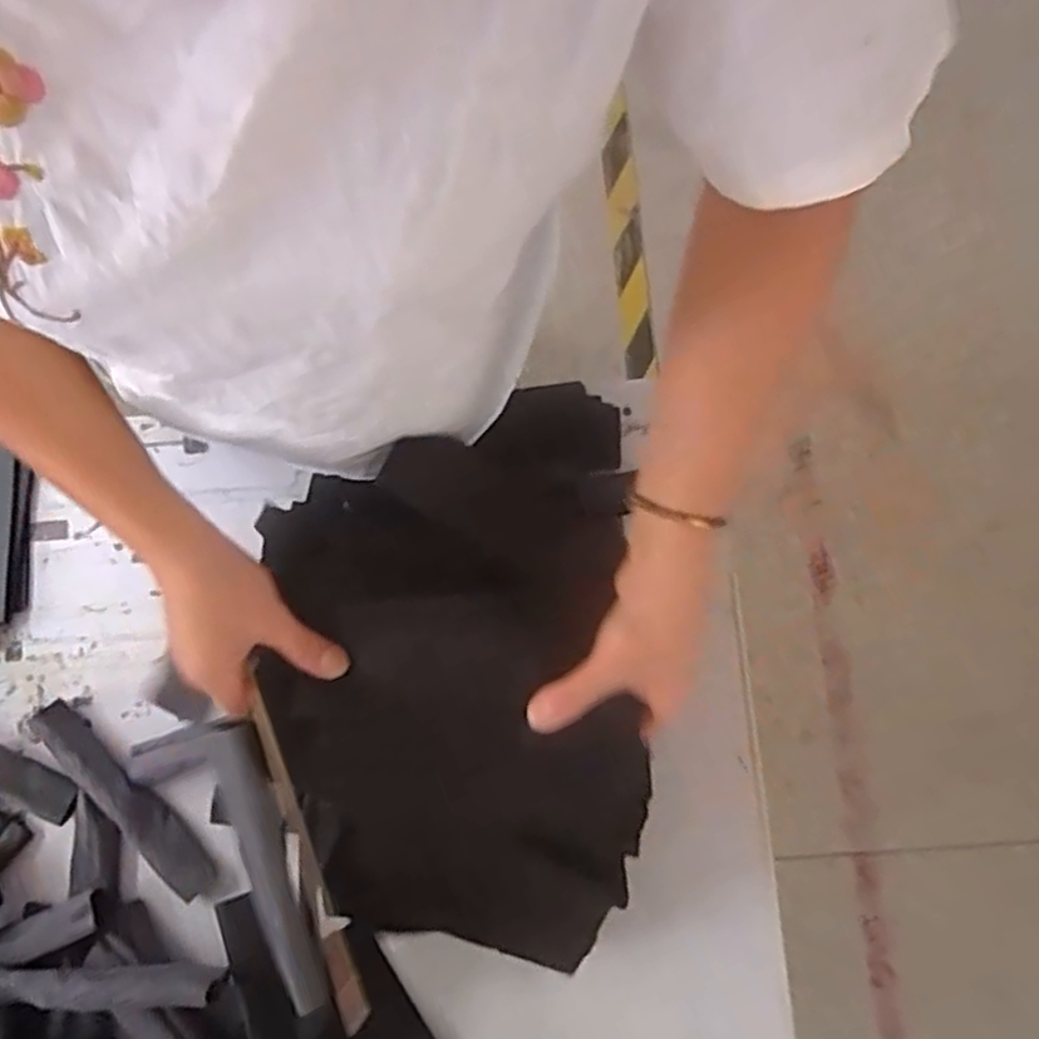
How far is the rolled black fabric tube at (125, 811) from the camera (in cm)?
62.8
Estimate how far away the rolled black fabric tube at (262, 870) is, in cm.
50.8
